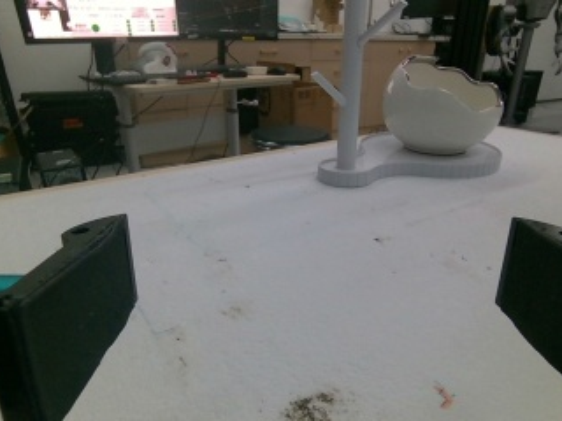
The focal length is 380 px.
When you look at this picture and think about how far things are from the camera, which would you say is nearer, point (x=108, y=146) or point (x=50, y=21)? point (x=50, y=21)
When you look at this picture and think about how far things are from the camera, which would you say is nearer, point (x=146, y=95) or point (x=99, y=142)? point (x=146, y=95)
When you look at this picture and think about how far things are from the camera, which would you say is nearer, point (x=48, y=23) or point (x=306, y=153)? point (x=306, y=153)
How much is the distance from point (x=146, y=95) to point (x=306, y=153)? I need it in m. approx. 0.99m
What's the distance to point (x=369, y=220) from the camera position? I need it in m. approx. 0.31m
